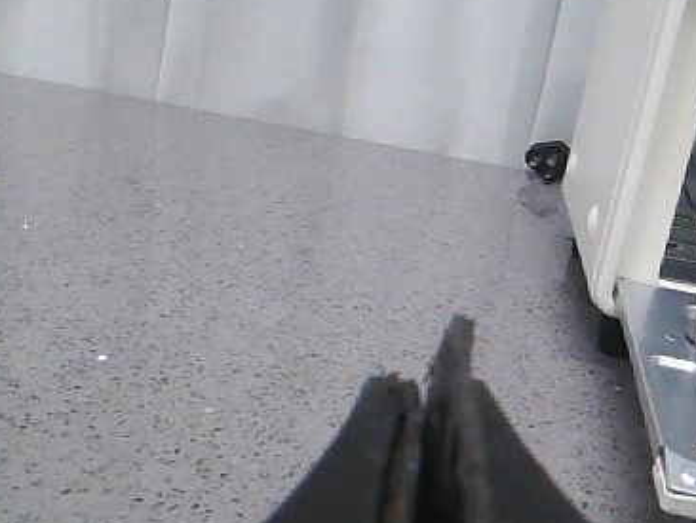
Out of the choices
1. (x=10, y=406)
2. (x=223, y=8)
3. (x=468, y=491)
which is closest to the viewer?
(x=468, y=491)

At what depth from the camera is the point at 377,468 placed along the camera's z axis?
9.5cm

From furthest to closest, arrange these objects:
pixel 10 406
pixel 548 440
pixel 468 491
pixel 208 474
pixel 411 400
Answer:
pixel 548 440 > pixel 10 406 > pixel 208 474 > pixel 411 400 > pixel 468 491

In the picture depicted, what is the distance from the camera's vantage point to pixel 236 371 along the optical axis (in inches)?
14.50

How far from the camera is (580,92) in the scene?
2.465 feet

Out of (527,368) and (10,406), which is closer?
(10,406)

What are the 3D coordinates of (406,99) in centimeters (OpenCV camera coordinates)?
(4.9, -13.6, 77.7)

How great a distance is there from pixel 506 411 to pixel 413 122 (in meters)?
0.453

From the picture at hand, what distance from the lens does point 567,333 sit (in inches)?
17.81

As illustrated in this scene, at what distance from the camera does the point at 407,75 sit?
0.770 m

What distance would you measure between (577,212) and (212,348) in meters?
0.228

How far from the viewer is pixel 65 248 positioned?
467 millimetres

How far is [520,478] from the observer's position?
9.2cm

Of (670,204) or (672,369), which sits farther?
(670,204)

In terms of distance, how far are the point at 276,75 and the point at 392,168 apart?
0.138 metres

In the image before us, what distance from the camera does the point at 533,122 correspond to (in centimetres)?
77.1

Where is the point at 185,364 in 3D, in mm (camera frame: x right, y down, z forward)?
(-62, 39, 369)

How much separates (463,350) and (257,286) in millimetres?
331

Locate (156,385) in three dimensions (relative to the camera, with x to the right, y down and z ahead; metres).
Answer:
(-0.069, 0.045, 0.351)

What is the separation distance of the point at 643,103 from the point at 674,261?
10.2cm

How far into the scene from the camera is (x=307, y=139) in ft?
2.511

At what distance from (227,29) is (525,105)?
0.831ft

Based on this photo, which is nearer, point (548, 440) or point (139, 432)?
point (139, 432)
